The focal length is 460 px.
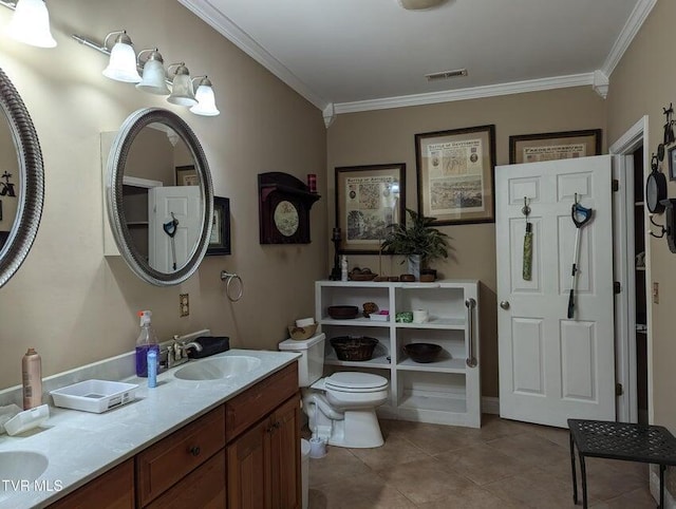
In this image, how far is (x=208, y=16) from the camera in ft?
7.98

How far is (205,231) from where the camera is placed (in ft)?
7.38

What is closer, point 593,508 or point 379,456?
point 593,508

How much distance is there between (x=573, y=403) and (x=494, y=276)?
108 centimetres

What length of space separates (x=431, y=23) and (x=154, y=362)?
2325 mm

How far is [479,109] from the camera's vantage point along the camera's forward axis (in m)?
3.83

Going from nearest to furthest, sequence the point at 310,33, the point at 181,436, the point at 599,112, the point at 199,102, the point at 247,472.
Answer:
1. the point at 181,436
2. the point at 247,472
3. the point at 199,102
4. the point at 310,33
5. the point at 599,112

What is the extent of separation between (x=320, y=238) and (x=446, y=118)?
4.82 ft

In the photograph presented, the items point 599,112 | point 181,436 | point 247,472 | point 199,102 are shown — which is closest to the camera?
point 181,436

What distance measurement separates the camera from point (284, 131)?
3.35 m

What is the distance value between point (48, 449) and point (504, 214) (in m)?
3.19

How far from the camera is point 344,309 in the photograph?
3.75 metres

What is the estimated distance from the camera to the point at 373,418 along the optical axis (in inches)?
125

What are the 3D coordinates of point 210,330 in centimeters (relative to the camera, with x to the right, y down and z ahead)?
(-66, 39, 241)

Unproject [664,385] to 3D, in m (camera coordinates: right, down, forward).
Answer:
(1.63, 0.65, 2.30)

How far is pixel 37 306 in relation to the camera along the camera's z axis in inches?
59.5

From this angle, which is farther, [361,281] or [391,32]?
[361,281]

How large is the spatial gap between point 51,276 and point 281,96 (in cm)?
220

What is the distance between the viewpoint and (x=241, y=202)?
2742mm

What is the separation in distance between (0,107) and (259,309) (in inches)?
71.8

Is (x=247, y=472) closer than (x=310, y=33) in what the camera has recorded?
Yes

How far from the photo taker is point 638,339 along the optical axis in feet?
11.1

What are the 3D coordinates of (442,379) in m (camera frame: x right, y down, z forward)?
(0.87, 1.05, 3.87)
